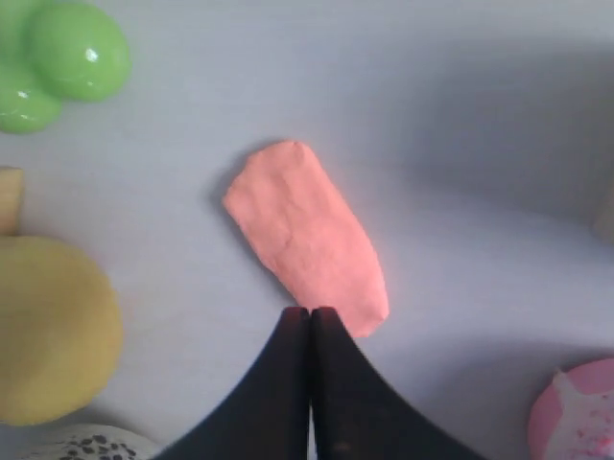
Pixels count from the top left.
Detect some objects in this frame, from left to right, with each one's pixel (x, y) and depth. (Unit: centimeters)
green plastic grapes: [51, 52]; 15.0 cm
yellow round object: [61, 331]; 15.8 cm
beige object: [288, 209]; 17.2 cm
pink and white object: [573, 419]; 16.0 cm

